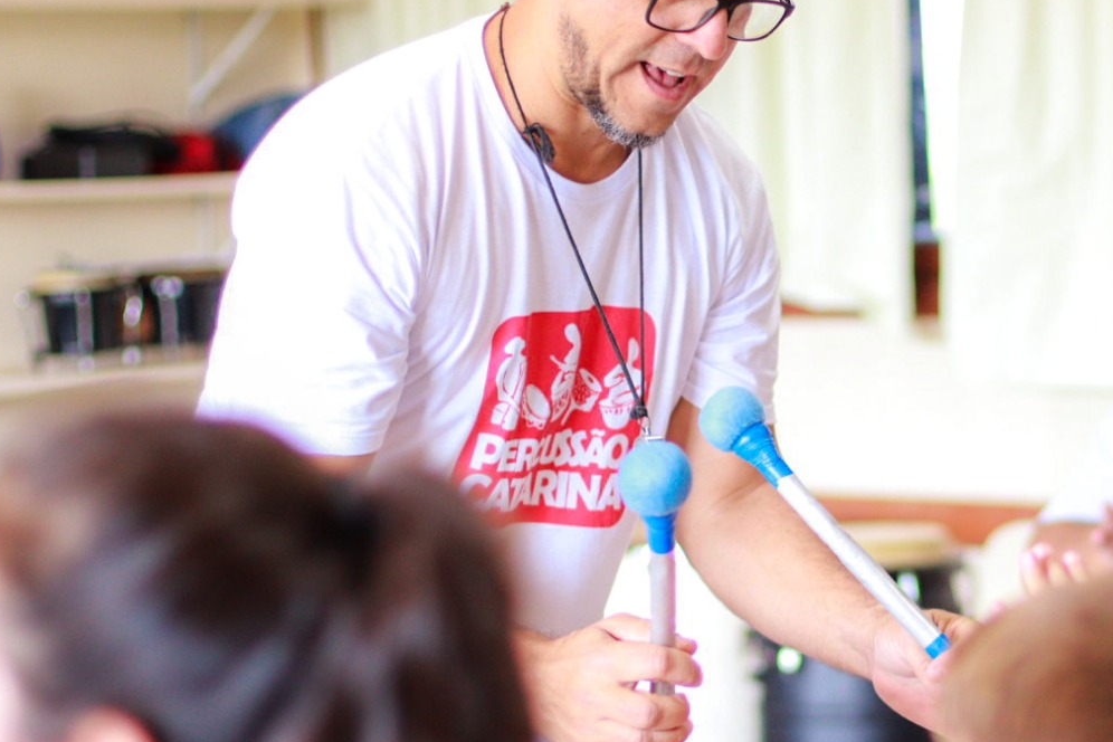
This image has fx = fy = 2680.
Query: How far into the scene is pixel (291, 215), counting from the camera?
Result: around 193.1 cm
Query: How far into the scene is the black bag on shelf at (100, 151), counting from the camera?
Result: around 379.2 cm
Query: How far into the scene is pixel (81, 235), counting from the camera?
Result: around 397.4 cm
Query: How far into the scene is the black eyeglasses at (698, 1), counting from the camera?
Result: around 201.6 cm
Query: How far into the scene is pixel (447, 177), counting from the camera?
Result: around 199.4 cm
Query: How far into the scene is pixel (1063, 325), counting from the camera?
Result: around 344.6 cm
